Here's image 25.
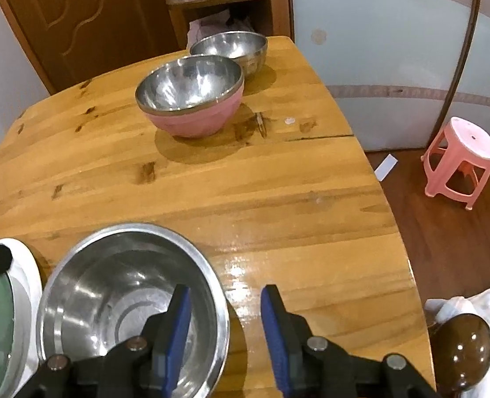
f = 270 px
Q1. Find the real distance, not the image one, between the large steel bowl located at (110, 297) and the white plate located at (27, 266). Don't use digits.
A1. Twelve centimetres

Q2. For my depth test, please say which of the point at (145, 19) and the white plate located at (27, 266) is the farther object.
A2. The point at (145, 19)

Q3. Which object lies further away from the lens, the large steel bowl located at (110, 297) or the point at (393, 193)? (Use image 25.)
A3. The point at (393, 193)

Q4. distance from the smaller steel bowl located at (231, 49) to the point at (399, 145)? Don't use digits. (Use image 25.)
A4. One hundred eight centimetres

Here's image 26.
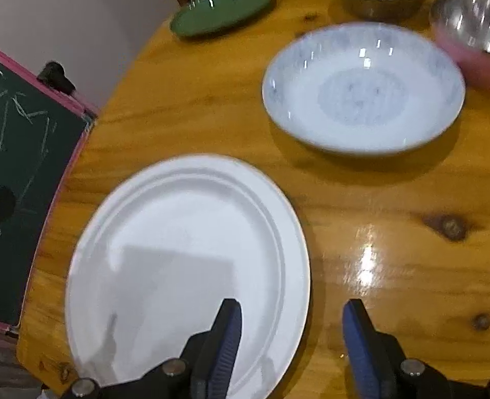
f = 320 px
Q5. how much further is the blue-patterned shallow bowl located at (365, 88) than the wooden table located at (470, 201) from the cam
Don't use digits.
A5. Eight centimetres

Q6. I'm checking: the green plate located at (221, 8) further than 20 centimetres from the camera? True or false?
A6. True

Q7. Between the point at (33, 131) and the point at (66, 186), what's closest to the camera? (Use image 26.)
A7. The point at (66, 186)

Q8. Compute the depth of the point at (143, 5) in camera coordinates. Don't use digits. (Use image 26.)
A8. One hundred fifteen centimetres

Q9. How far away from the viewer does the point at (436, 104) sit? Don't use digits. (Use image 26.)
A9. Twenty-two centimetres

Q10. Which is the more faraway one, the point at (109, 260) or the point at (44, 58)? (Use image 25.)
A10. The point at (44, 58)

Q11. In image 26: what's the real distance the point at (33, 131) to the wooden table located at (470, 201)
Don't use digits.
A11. Seventy-four centimetres

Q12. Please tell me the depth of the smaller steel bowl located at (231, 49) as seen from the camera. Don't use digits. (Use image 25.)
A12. Thirty-seven centimetres

